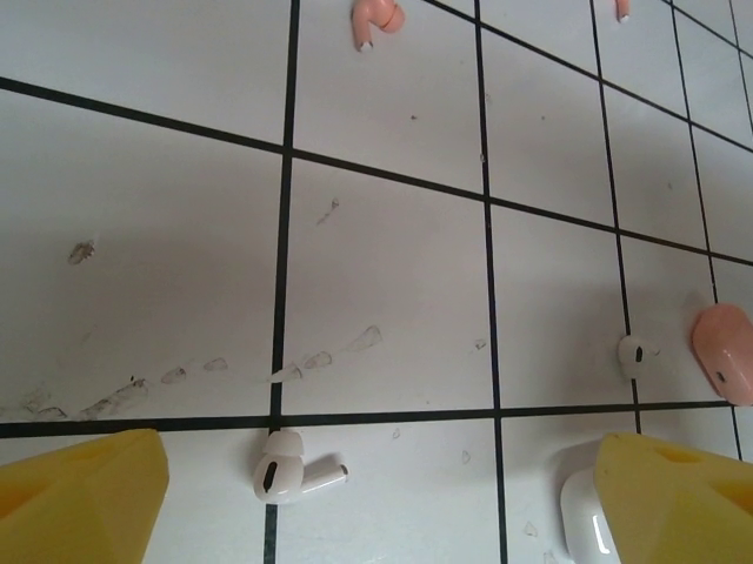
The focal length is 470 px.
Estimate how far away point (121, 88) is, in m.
0.154
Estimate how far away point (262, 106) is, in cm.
17.7
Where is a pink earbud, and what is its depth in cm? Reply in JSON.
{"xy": [377, 18], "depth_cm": 20.8}
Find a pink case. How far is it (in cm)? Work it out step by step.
Position in the image: (728, 354)
Edge pixels: (721, 303), (721, 396)
Apparent size = 396 - 303 = 93 px
True size ≈ 5.7 cm
Distance = focal length · true size / apparent size = 470 · 5.7 / 93 = 28.8 cm
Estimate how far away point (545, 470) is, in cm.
21.2
